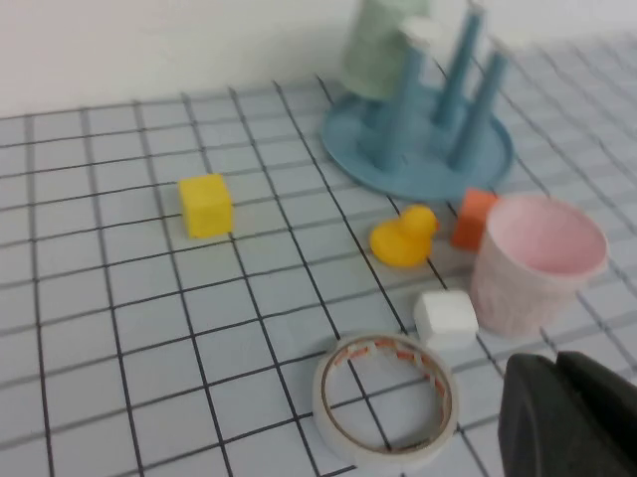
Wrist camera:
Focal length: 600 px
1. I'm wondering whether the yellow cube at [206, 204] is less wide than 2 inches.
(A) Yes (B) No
A
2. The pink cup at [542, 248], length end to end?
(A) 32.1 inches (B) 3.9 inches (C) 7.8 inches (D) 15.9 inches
B
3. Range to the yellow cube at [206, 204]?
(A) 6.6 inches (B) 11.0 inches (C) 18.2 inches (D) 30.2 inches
C
